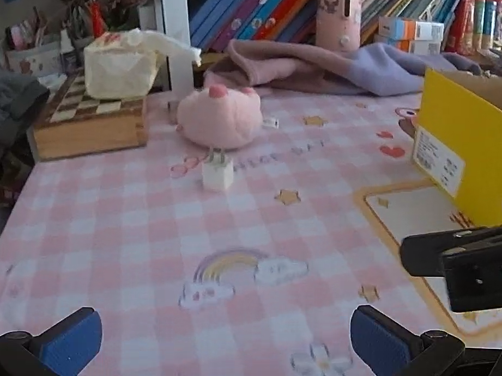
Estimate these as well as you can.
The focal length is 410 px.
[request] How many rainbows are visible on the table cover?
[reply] There is one rainbow visible on the table cover.
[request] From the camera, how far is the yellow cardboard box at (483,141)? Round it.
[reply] 33 cm
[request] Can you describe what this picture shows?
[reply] A table with a pink and white checked cover holds a pink plush toy, a small white plug-like object, a wooden box with a checkered top and a yellow box, with a soft scarf-like cloth and a row of books behind them.
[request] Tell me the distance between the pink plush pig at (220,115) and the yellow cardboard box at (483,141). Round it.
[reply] 28 cm
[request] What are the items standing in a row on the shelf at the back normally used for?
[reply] Reading.
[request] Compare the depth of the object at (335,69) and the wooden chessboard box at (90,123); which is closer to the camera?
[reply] The wooden chessboard box
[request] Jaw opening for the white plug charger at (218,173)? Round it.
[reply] 3 cm
